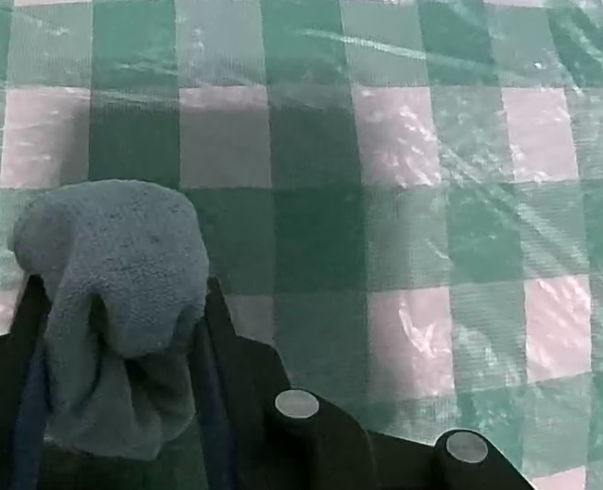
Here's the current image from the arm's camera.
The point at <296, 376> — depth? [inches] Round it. Approximately 7 inches
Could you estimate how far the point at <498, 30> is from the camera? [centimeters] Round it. Approximately 20 centimeters
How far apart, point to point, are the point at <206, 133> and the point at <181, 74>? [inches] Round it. Approximately 1 inch
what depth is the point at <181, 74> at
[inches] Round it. Approximately 7 inches
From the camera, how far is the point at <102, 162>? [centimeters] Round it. Approximately 17 centimeters
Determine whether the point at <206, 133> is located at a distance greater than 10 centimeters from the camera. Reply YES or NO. YES
